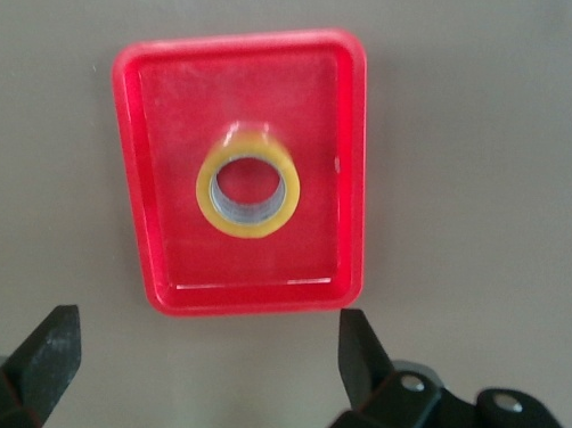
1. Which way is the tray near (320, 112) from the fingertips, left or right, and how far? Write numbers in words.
Right: four inches
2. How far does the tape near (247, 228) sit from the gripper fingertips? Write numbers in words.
Thirteen inches
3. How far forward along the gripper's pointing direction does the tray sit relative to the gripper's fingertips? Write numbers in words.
Fourteen inches
